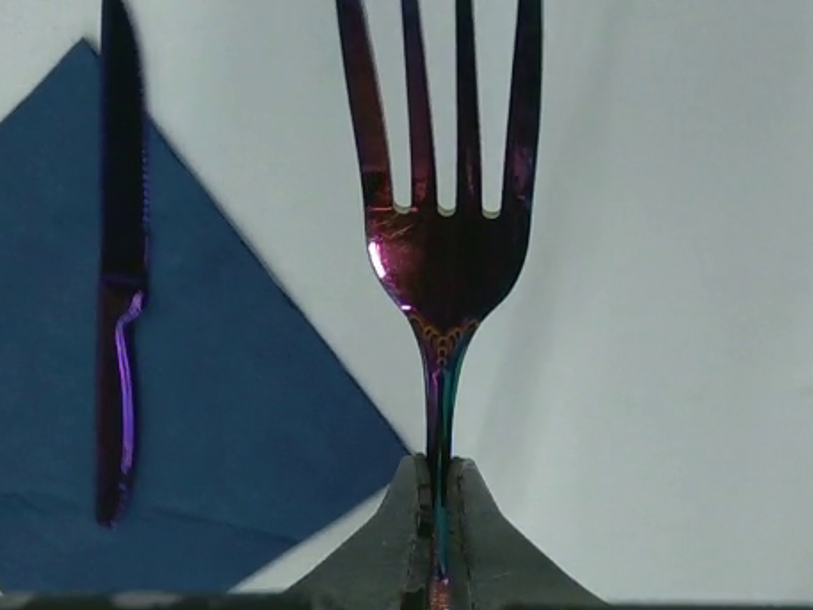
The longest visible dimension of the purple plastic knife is 0.202 meters.
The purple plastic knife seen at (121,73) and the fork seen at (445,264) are 0.203 meters apart.
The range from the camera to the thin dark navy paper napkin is 0.290 meters.
